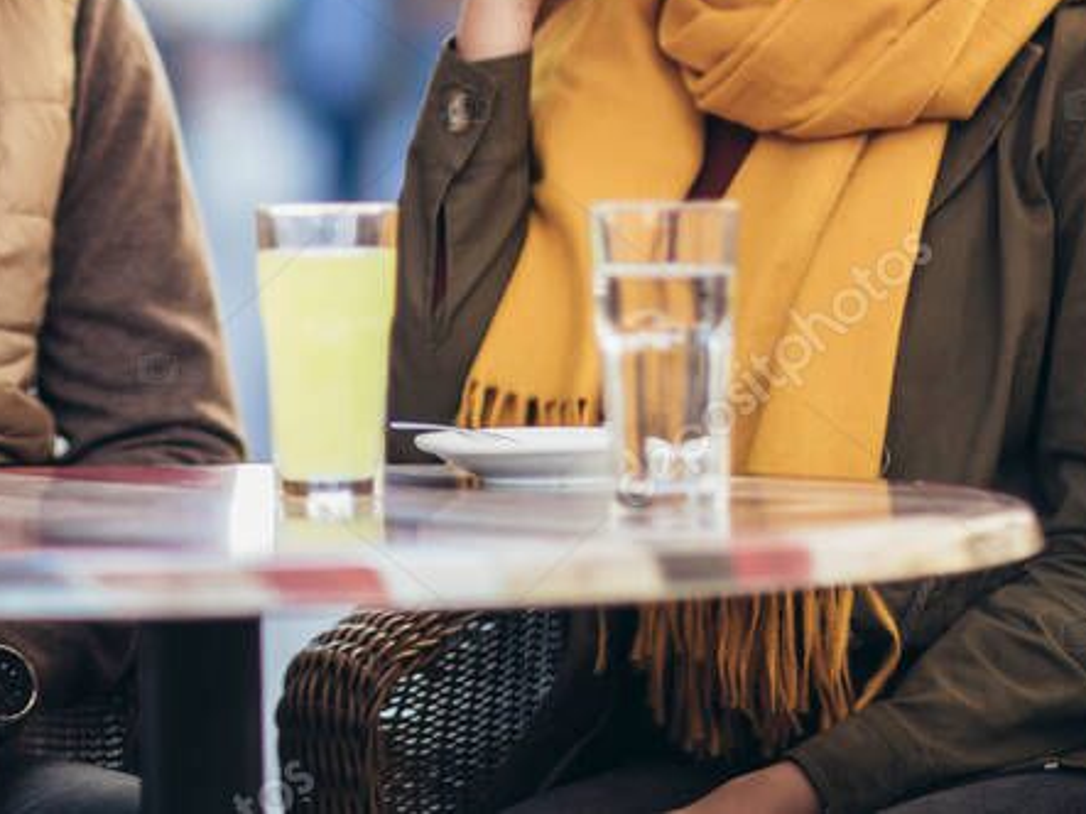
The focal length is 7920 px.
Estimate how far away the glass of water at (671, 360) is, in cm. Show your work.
Edge pixels: (662, 202), (662, 508)
Real size ≈ 12.9 cm
Apparent size = 508 − 202 = 306 px
Distance = focal length × real size / apparent size = 7920 × 12.9 / 306 = 333.9 cm
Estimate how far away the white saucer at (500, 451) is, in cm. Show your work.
Edge pixels: (415, 449), (612, 449)
Real size ≈ 8.7 cm
Apparent size = 612 − 415 = 197 px
Distance = focal length × real size / apparent size = 7920 × 8.7 / 197 = 349.8 cm
